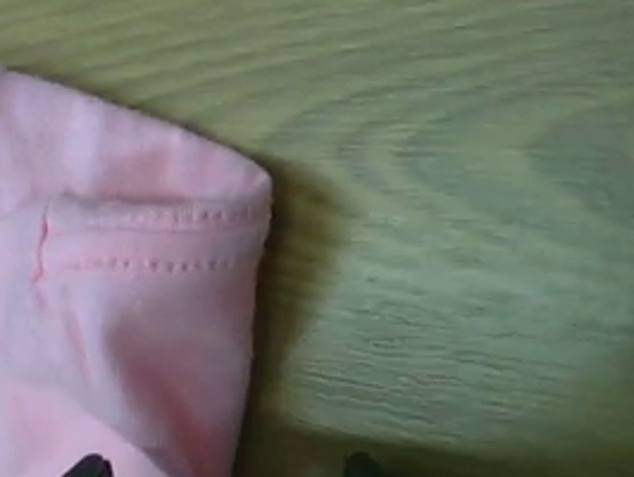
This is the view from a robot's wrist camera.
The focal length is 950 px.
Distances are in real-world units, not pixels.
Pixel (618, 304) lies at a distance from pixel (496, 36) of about 4 cm.
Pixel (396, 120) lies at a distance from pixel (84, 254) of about 5 cm.
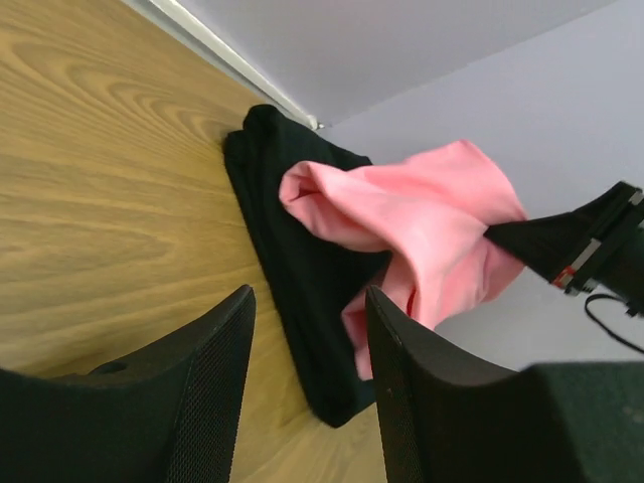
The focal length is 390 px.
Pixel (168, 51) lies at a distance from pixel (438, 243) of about 22 cm.
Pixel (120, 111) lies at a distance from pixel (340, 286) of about 17 cm.
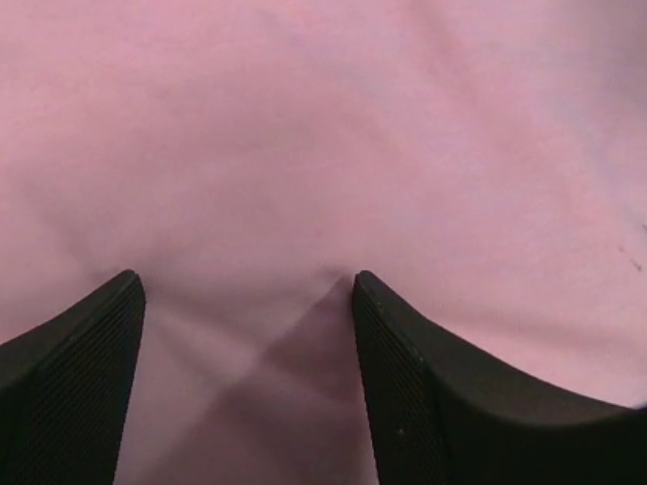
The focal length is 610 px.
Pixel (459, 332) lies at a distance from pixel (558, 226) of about 4 cm.
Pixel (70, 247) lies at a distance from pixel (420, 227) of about 9 cm.
